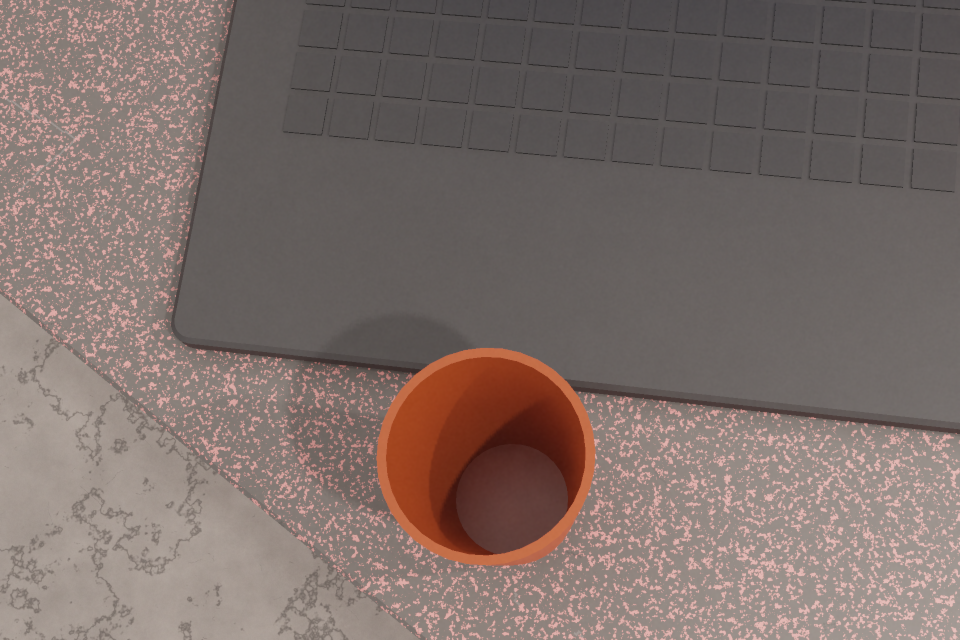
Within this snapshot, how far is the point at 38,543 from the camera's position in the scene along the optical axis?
4.307ft

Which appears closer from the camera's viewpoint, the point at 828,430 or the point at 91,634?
the point at 828,430

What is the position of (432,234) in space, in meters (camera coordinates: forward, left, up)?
(0.577, 0.019, 0.033)

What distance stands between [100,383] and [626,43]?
0.88m

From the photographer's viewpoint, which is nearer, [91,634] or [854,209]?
[854,209]

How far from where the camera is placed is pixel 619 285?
22.18 inches

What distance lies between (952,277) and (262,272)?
0.26 metres

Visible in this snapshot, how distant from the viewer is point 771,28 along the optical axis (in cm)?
58.4

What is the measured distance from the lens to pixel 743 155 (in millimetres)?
571

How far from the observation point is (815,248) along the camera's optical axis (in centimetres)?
55.9

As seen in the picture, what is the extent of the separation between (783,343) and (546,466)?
10.0cm

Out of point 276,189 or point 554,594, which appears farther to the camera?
point 276,189

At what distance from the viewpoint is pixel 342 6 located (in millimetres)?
607

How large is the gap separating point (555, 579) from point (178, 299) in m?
0.18

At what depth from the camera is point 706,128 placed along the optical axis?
1.891 feet

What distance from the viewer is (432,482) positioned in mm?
522

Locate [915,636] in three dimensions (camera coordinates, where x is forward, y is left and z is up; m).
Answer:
(0.529, -0.156, -0.114)
